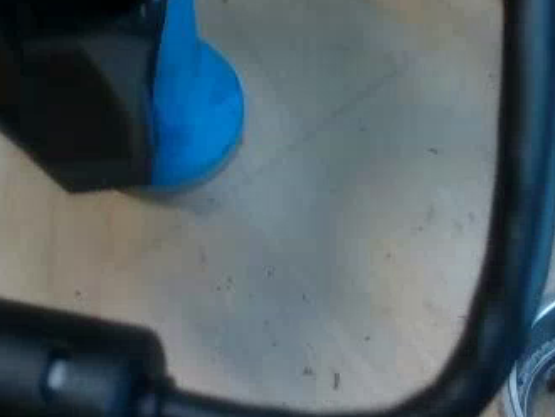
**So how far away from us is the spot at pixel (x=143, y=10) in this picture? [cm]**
16.8 cm

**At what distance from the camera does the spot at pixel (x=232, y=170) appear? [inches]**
11.4 in

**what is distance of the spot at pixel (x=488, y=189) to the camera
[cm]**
29.0 cm

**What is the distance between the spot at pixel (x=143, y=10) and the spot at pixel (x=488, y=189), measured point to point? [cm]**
14.8 cm

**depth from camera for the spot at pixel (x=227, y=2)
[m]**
0.320 m

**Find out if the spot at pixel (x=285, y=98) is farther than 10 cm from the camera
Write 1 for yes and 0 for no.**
1

